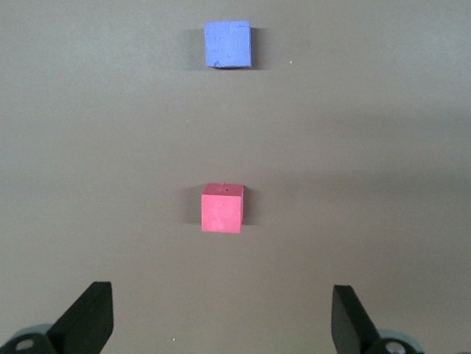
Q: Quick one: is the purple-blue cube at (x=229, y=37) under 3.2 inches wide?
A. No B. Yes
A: B.
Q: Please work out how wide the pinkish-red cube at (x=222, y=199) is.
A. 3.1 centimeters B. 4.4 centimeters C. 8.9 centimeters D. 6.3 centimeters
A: D.
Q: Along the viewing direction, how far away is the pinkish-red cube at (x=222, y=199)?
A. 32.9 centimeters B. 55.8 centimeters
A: B.
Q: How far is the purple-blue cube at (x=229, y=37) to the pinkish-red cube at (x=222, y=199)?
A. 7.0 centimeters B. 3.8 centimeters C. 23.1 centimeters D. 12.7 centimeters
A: C.
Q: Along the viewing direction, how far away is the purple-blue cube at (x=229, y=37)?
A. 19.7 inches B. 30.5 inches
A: A.
